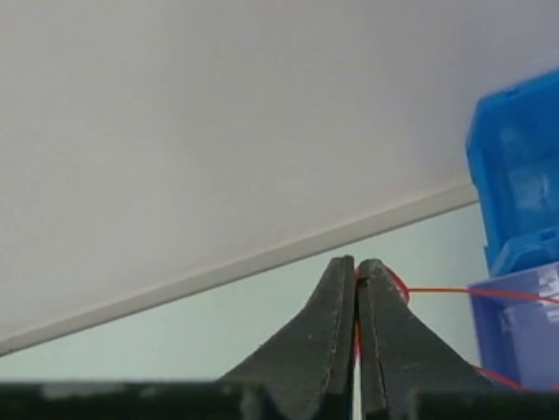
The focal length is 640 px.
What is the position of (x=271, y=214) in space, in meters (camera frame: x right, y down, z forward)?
(-0.008, 0.004, 0.719)

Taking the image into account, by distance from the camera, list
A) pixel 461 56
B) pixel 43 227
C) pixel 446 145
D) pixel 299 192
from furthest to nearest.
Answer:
1. pixel 43 227
2. pixel 299 192
3. pixel 446 145
4. pixel 461 56

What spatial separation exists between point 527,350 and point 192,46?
0.38m

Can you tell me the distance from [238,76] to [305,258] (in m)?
0.28

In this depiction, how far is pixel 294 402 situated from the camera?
7.0cm

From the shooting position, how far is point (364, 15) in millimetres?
474

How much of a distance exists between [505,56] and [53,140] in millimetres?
407

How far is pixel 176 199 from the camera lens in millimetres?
693

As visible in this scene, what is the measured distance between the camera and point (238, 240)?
76.8cm

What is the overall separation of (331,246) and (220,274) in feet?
0.54

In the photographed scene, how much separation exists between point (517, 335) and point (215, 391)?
57.2cm

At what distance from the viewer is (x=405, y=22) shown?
0.48 m

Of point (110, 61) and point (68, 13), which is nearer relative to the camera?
point (68, 13)

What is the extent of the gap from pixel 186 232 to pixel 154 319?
0.16 meters

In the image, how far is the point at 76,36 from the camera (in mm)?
500

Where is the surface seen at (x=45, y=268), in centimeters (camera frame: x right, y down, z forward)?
(-28.5, 7.1, 83.0)

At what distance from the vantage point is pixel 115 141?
60.9cm

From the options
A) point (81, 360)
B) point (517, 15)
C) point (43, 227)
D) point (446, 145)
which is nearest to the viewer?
point (517, 15)

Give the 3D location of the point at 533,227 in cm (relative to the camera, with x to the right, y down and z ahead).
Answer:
(24.3, 1.7, 59.1)

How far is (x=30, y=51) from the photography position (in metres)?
0.52

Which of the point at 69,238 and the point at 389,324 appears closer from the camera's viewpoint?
the point at 389,324

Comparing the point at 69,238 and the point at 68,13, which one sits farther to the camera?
the point at 69,238

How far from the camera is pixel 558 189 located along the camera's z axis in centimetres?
59.1
